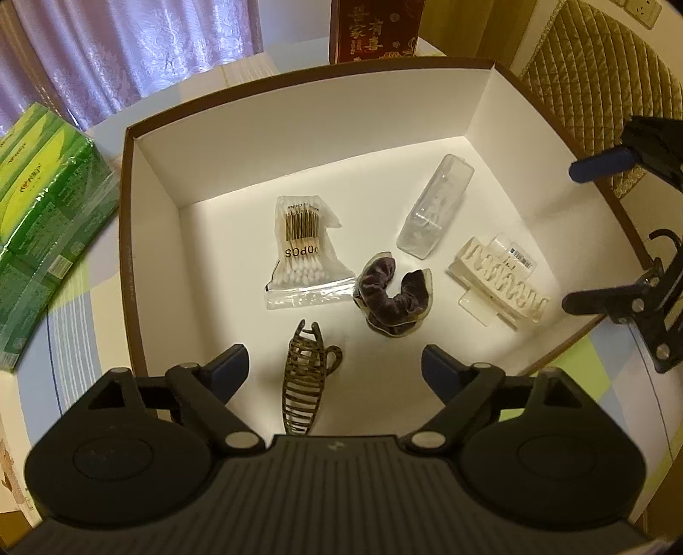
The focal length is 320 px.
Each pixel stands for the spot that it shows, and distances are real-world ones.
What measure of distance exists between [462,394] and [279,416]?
0.177 meters

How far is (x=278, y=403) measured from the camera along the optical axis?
224mm

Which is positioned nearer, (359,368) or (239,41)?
(359,368)

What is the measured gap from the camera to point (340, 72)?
0.703ft

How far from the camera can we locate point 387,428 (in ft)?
0.718

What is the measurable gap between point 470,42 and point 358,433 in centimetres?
81.3

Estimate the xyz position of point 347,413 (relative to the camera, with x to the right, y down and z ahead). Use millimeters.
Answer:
(9, 106, 222)

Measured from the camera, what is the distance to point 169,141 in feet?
0.686

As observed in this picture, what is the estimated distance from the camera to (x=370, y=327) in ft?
0.813

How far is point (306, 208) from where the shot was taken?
0.253 m

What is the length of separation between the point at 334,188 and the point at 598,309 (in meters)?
0.244

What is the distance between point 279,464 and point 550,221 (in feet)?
1.022

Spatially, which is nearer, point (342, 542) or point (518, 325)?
point (342, 542)

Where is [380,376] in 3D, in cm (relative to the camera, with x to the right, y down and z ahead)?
(3.4, 8.0, 23.3)

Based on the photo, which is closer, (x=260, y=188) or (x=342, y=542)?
(x=342, y=542)

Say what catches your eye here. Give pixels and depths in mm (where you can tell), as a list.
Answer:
- dark velvet scrunchie [394, 294]
- dark red gift bag [376, 30]: 295 mm
- tablecloth [72, 341]: 228 mm
- small white bottle [515, 252]: 250 mm
- clear plastic case [435, 205]
- quilted cushion [598, 77]

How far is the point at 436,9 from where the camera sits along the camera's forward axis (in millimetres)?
445

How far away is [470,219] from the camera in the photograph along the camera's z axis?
29.2 centimetres
